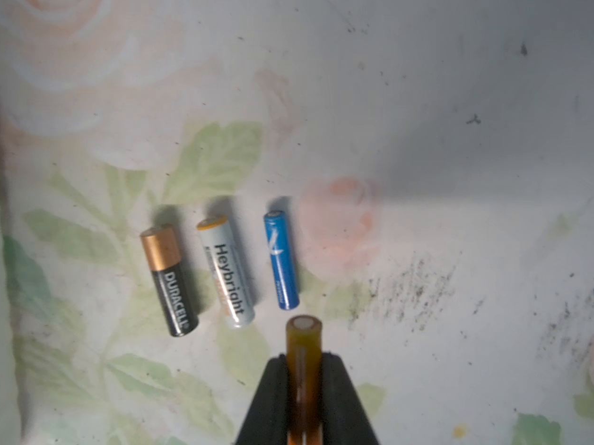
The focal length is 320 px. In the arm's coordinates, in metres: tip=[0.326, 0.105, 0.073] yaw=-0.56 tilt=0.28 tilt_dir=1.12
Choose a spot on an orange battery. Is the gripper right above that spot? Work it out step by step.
Orange battery: at (304, 335)
Where the gripper would land: (296, 366)
Offset right in the picture ≈ 0.002 m
Offset up in the picture ≈ 0.014 m
Picture right, in the arm's axes = (cos(yaw), sin(yaw)) = (cos(-0.56), sin(-0.56)) = (0.847, -0.531)
Picture up, in the arm's axes = (-sin(yaw), cos(yaw)) = (0.531, 0.847)
Move = offset right × picture right + offset up × picture up = 0.002 × (0.847, -0.531) + 0.014 × (0.531, 0.847) = (0.009, 0.011) m
Target = tip + move = (0.326, 0.105) + (0.009, 0.011) = (0.335, 0.116) m
Length of the move = √(0.009² + 0.011²) = 0.014 m
Lined up (within 0.02 m)? 0.014 < 0.02, so yes
